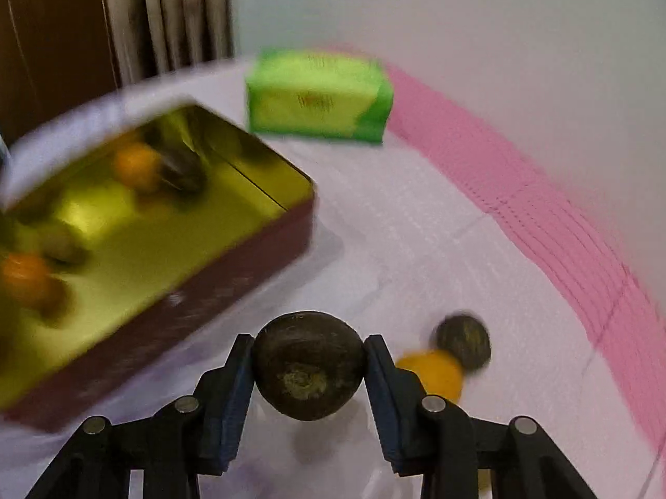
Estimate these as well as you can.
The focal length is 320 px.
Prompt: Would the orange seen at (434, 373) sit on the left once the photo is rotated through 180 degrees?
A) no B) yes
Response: B

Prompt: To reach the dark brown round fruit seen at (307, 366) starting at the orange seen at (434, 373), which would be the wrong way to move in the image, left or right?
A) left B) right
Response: B

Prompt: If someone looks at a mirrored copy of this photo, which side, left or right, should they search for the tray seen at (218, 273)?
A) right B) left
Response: A

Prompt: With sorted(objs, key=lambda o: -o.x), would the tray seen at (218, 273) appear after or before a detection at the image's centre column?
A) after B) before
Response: A

